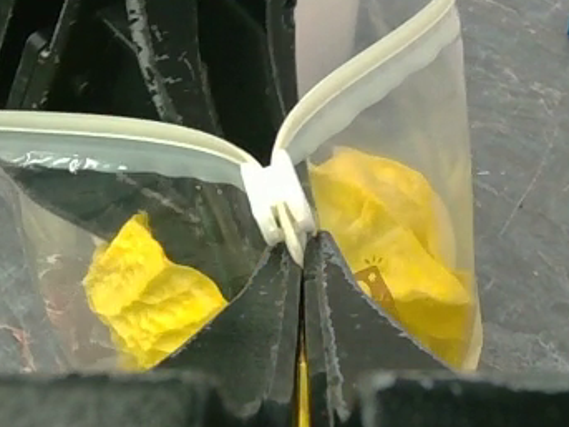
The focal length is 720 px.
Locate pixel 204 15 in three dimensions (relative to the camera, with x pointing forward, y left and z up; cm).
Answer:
(19.1, 2.1, 5.3)

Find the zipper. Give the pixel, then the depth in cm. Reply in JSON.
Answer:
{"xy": [110, 137], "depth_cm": 15.5}

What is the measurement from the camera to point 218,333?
9.3cm

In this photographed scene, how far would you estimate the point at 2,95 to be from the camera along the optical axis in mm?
187

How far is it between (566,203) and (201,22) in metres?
0.34

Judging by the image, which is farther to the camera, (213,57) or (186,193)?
(213,57)

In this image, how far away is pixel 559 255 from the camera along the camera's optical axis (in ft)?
1.40

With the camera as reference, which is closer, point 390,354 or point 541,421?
point 541,421

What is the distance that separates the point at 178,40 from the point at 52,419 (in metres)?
0.14

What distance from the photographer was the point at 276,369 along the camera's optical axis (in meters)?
0.08

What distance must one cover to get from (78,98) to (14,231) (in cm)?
30.2

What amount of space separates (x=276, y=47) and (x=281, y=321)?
112mm

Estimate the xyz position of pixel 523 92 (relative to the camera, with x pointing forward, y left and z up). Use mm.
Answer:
(539, -184, 93)

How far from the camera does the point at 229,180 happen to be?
14.4 cm

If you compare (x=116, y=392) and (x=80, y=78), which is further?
(x=80, y=78)

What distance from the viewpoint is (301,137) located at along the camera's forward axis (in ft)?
0.46

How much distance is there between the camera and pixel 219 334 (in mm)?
92

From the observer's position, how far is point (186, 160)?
0.488ft
